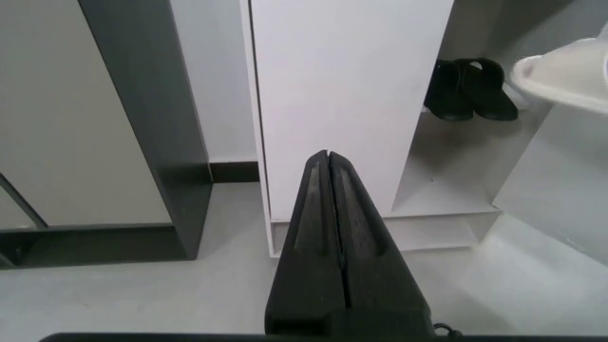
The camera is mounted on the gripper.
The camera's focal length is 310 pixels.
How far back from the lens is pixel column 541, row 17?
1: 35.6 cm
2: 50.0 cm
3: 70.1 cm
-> 2: 50.0 cm
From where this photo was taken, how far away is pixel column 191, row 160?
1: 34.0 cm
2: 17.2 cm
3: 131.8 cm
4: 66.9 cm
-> 4: 66.9 cm
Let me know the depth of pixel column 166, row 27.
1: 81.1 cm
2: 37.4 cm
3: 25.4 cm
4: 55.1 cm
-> 4: 55.1 cm
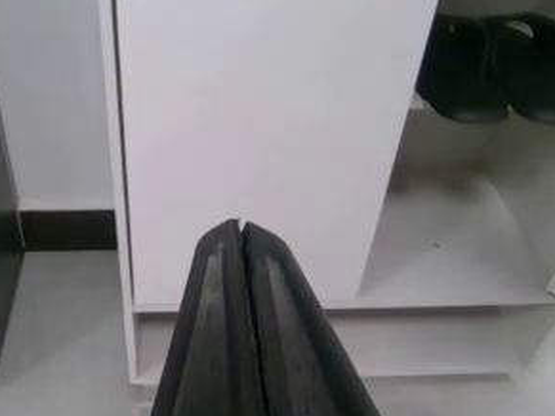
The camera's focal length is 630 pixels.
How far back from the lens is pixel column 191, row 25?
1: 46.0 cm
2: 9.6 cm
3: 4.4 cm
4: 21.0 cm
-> 1: 46.0 cm
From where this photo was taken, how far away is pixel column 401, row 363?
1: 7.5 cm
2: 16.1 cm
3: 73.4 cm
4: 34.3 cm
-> 3: 73.4 cm
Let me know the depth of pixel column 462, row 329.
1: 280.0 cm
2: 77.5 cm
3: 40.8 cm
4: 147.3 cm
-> 2: 77.5 cm
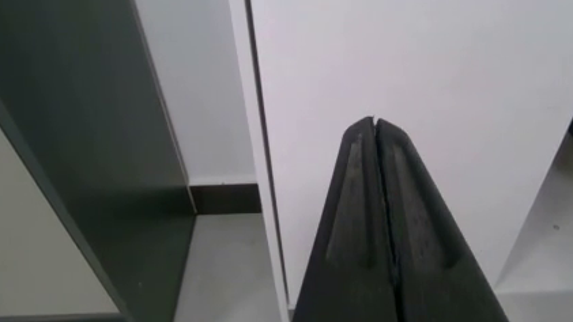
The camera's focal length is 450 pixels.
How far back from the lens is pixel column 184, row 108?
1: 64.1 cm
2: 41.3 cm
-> 1: 64.1 cm
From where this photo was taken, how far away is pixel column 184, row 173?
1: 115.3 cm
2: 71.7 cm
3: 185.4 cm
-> 2: 71.7 cm
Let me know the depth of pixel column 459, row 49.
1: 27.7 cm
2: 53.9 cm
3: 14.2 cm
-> 1: 27.7 cm
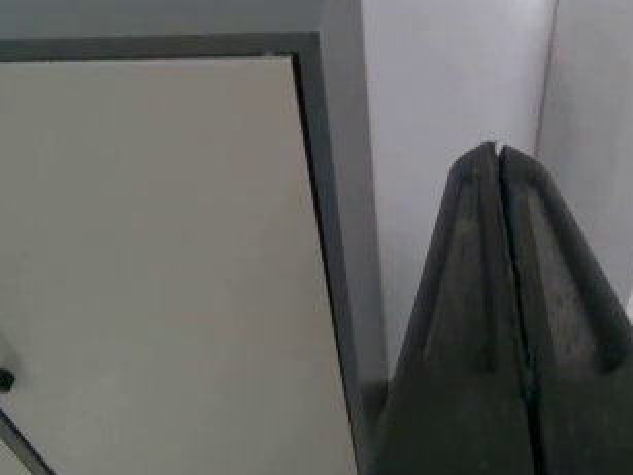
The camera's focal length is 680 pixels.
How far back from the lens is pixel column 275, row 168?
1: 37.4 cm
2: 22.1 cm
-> 1: 37.4 cm
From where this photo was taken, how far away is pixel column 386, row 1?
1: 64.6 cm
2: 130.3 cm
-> 1: 64.6 cm
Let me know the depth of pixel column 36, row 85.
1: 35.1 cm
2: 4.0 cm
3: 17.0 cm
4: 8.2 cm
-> 1: 35.1 cm
